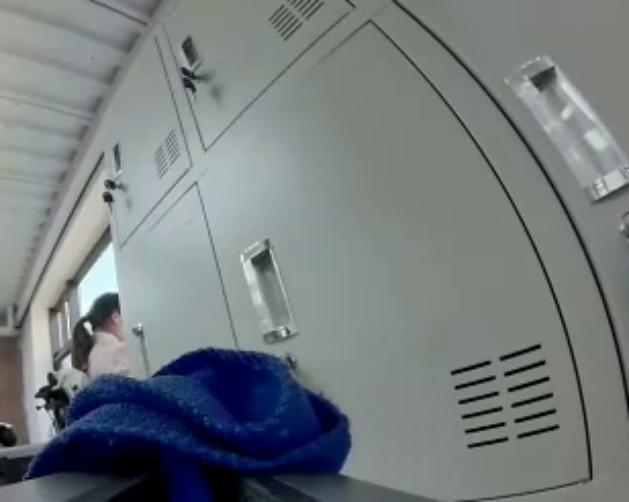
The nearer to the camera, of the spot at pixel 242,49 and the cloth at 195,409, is the cloth at 195,409.
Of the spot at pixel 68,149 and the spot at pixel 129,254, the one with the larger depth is the spot at pixel 68,149.
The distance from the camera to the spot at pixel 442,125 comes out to 26.1 cm.
